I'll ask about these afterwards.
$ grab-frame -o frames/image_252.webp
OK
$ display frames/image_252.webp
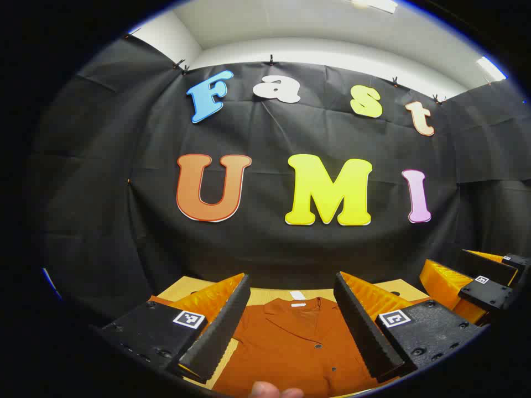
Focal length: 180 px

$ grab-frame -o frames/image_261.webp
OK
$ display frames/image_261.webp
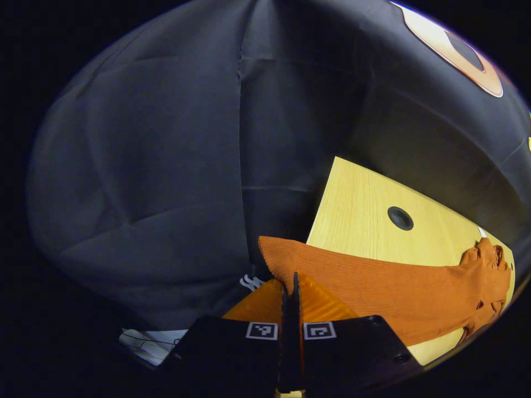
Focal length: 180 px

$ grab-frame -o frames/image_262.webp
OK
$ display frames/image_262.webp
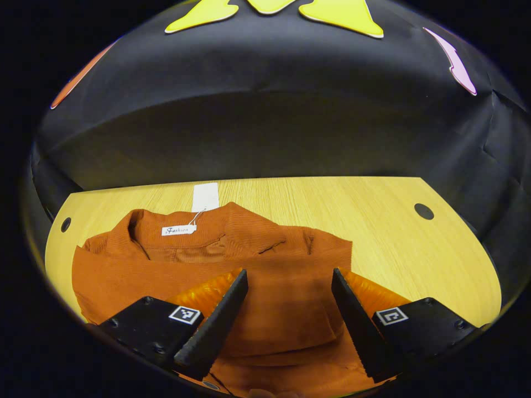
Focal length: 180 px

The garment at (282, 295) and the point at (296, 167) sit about 24.0 cm from each other.
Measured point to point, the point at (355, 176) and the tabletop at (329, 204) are 12.8 cm apart.
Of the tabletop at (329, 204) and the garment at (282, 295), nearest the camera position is the garment.
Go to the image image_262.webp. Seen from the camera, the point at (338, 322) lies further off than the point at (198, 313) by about 5.2 cm.
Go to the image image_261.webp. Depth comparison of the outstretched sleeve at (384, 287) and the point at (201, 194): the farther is the point at (201, 194).
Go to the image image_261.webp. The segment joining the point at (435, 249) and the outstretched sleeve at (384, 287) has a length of 14.2 cm.
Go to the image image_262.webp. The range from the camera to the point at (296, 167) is 31.3 cm.
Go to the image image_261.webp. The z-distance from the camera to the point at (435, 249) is 16.3 cm.
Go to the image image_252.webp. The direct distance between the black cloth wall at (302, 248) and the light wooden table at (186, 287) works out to 53.0 cm.
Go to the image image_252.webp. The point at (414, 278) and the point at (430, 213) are 38.8 cm apart.
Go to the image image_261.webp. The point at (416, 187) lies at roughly 28.2 cm from the camera.
